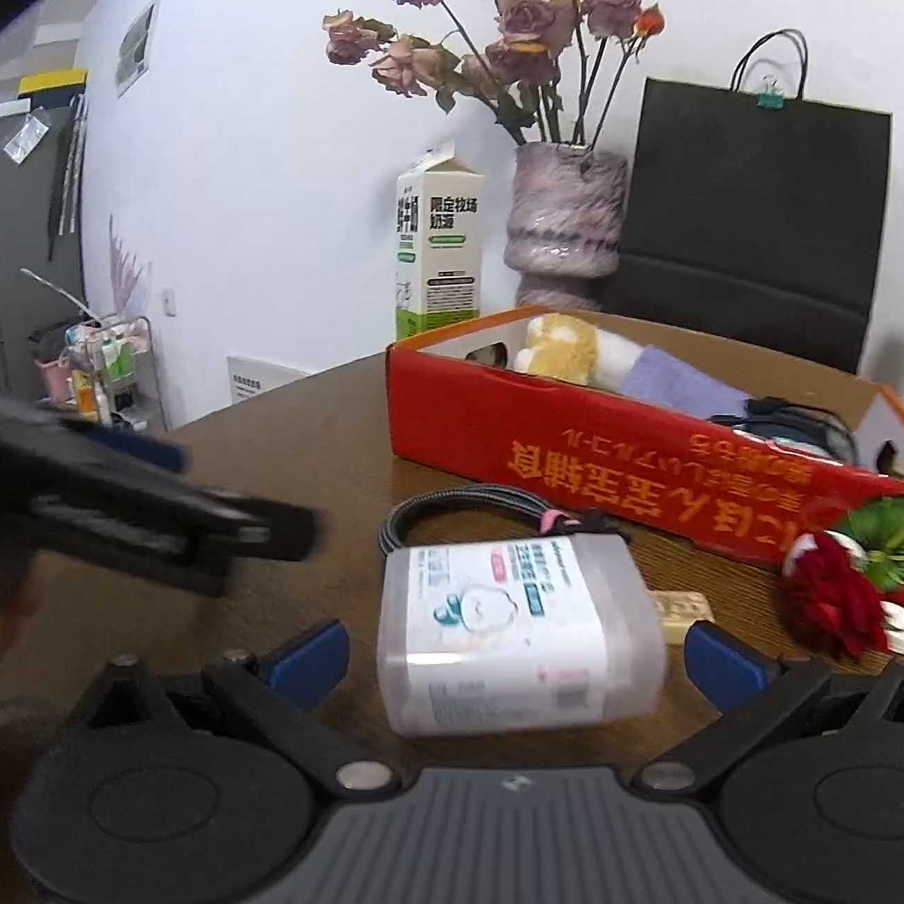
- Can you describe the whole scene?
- A dark gripper with blue-tipped fingers faces a translucent plastic container on a brown table. Behind it are an open red box holding various items, a milk carton, a vase of flowers and a black paper bag against a white wall. A cart with bottles stands in the background on the left.
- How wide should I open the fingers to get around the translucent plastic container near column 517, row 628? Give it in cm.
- 8.4 centimeters
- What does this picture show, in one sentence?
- A gripper is positioned around a labelled plastic container on a table cluttered with a box, flowers and other household items.
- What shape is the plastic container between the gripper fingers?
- Roughly rectangular with rounded corners
